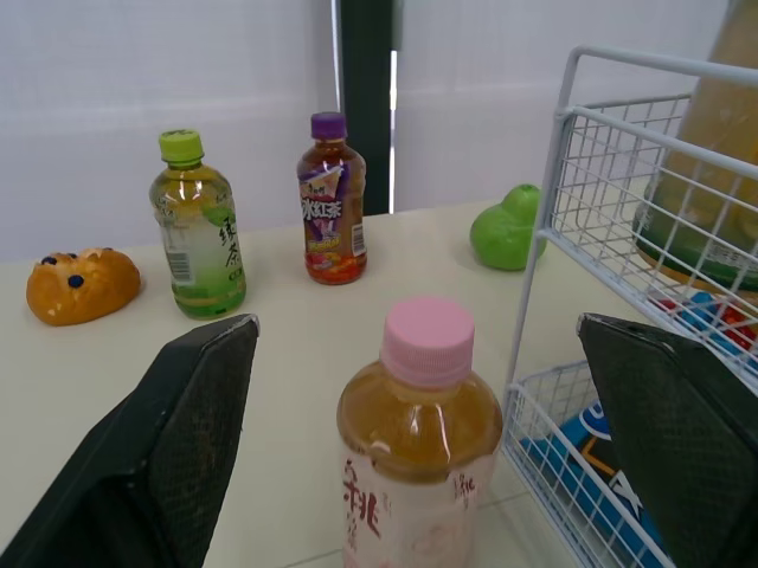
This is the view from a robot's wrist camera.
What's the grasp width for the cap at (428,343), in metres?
0.028 m.
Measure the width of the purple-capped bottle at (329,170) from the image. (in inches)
2.2 in.
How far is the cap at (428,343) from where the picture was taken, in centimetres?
14.4 cm.
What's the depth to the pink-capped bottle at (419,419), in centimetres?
15.5 cm.
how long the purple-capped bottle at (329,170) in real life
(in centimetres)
15.8 cm.
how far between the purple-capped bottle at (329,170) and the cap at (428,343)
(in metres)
0.290 m.
